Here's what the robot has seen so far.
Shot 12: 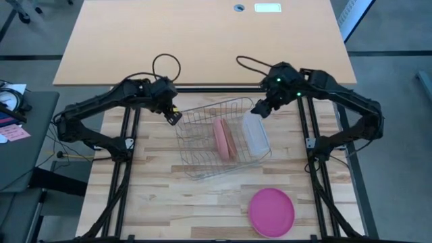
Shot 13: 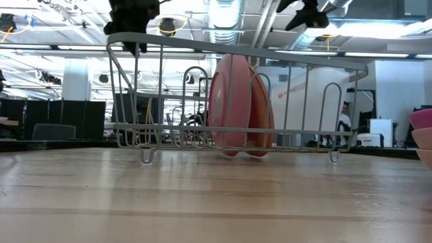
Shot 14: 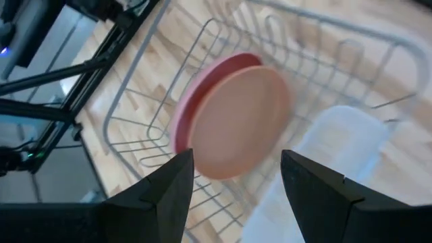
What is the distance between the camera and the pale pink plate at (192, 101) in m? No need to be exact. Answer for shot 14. 0.26
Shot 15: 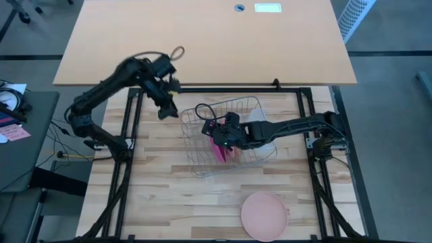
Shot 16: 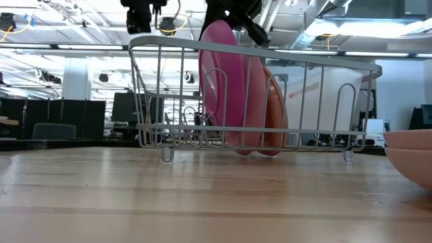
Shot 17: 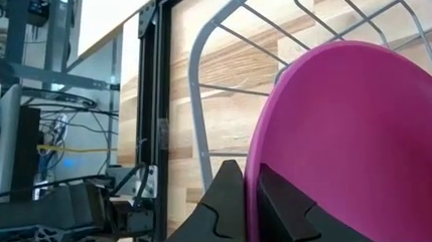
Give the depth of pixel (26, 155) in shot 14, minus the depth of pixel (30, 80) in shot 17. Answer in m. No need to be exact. -1.70
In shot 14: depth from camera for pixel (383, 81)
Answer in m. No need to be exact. 0.32
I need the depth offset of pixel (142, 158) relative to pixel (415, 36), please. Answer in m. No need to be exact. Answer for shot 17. 0.29
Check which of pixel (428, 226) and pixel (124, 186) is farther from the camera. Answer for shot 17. pixel (124, 186)
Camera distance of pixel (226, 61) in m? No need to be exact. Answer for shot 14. 0.26
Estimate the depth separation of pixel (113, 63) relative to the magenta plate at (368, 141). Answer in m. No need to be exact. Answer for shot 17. 2.72
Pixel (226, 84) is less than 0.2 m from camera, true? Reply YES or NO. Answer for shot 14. NO
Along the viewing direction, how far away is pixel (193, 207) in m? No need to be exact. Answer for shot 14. 0.45
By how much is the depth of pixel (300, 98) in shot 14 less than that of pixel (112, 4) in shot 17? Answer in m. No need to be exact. 0.47
